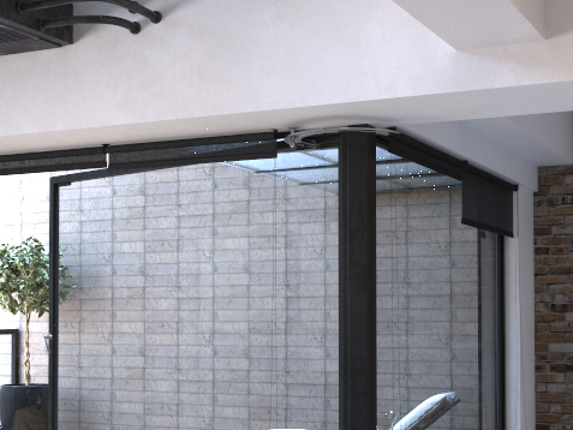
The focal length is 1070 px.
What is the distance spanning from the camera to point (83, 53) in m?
5.24

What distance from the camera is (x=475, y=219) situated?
6.53m

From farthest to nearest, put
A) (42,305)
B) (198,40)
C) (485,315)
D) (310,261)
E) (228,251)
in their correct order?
(42,305) → (485,315) → (228,251) → (310,261) → (198,40)

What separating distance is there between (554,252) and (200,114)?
12.2ft

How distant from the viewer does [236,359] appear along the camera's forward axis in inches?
221

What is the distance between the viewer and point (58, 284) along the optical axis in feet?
22.1

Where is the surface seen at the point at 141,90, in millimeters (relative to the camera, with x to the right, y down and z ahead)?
(-687, -584, 5072)

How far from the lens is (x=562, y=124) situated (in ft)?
24.3

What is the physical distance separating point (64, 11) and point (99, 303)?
195cm

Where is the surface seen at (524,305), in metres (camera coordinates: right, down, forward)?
(1.67, 0.64, 7.48)

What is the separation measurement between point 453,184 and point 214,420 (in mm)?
2067

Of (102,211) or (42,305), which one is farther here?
(42,305)

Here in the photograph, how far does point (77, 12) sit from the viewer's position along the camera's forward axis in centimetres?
528

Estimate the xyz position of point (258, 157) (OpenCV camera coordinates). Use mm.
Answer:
(-137, -280, 5300)

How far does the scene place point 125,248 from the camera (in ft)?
20.7

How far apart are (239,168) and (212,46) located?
0.94m

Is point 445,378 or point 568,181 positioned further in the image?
point 568,181

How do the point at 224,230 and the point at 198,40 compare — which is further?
the point at 224,230

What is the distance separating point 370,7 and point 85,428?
10.8ft

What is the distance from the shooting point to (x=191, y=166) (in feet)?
19.5

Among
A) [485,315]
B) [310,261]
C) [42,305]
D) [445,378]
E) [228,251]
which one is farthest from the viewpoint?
[42,305]

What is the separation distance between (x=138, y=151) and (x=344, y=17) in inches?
59.0

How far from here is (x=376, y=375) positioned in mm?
5103
